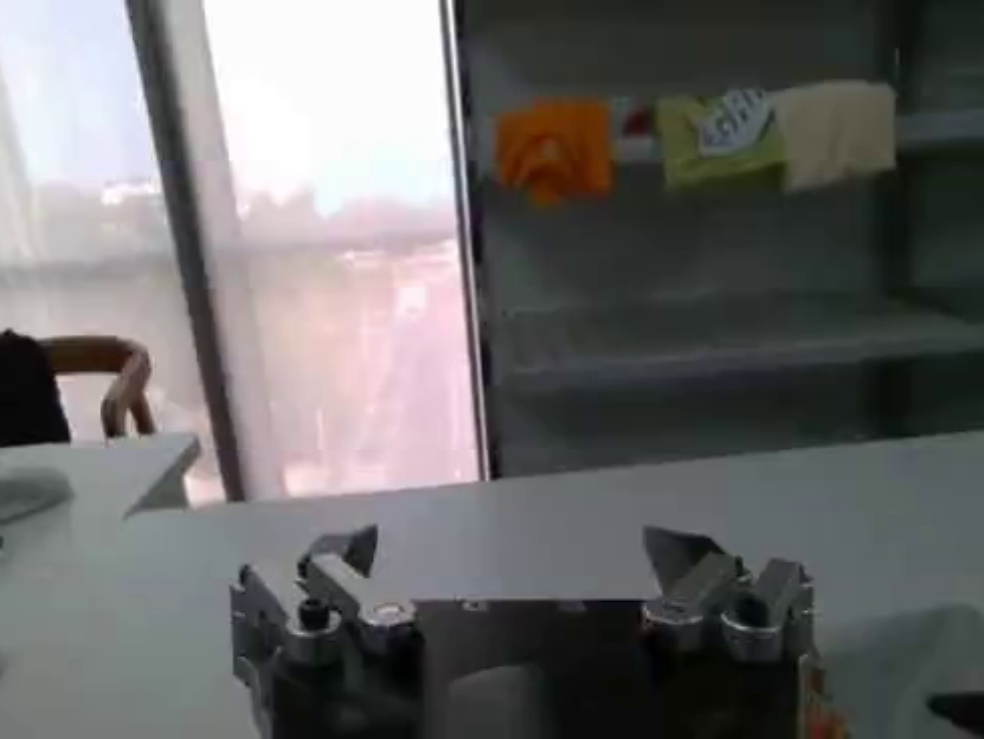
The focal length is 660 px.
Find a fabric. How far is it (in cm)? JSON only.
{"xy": [557, 135], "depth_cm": 102.9}
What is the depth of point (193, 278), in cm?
169.1
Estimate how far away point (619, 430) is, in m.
1.563
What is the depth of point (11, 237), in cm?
170.6
